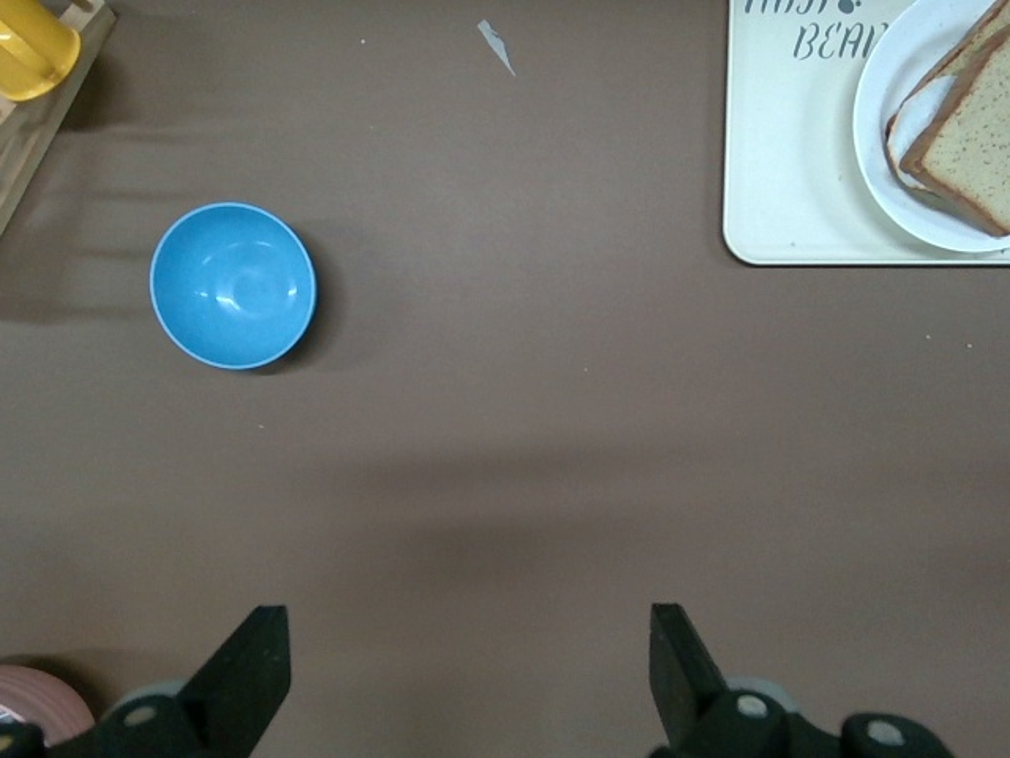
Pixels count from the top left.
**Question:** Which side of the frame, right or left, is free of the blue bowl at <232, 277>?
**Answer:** right

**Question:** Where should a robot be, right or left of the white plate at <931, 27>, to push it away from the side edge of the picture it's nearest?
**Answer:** right

